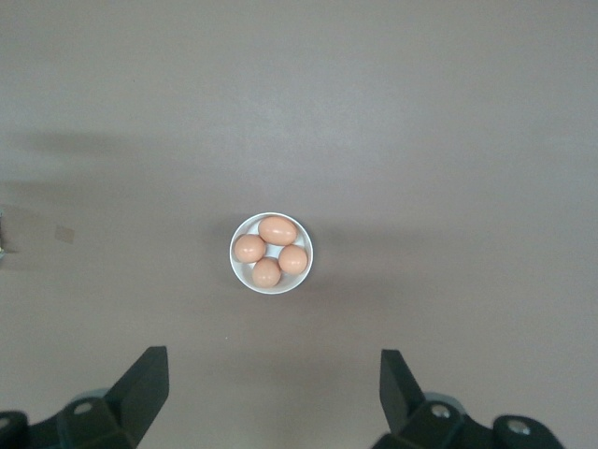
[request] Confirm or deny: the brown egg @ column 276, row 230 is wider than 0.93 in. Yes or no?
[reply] yes
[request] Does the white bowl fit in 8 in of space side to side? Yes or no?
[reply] yes
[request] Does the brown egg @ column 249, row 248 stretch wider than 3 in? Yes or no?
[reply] no
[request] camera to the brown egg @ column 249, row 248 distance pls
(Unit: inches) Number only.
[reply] 20.2
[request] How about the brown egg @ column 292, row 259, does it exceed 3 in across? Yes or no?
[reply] no
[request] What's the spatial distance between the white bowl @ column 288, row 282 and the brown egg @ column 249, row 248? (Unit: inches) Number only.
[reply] 3.1
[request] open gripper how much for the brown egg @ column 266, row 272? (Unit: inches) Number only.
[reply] 1.6
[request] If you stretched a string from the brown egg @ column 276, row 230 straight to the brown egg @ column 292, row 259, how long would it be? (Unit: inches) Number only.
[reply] 1.9
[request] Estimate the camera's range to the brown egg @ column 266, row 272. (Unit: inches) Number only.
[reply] 20.3
